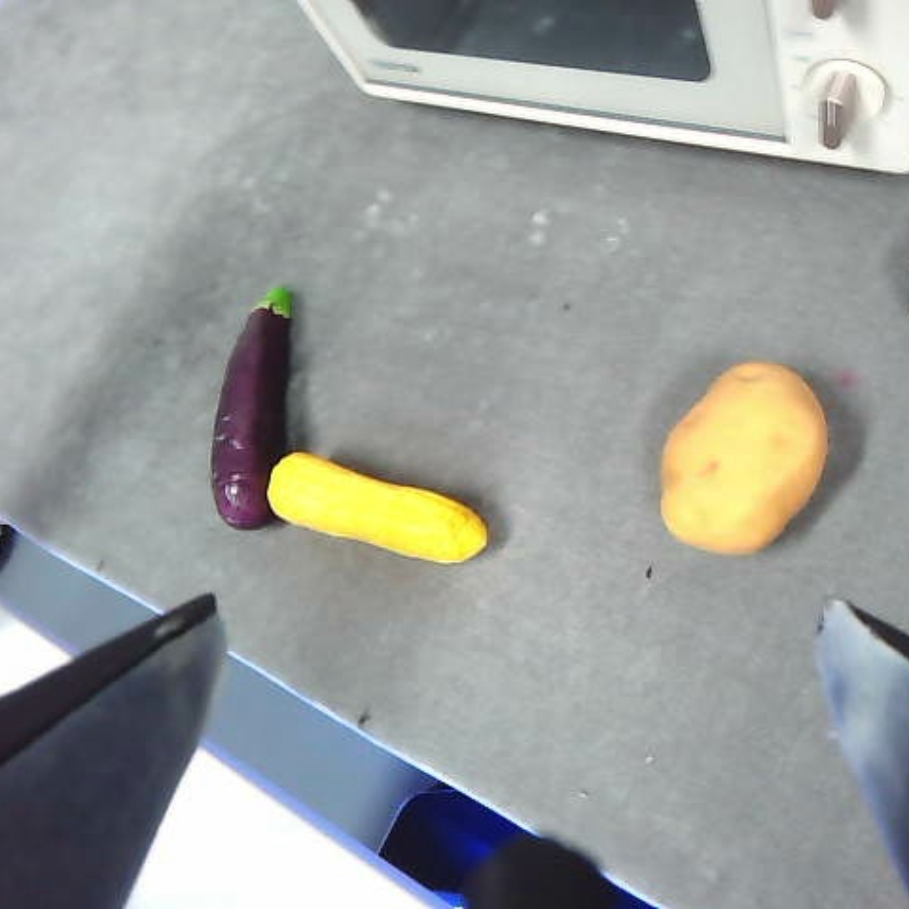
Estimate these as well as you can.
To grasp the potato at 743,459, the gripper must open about 86 millimetres.
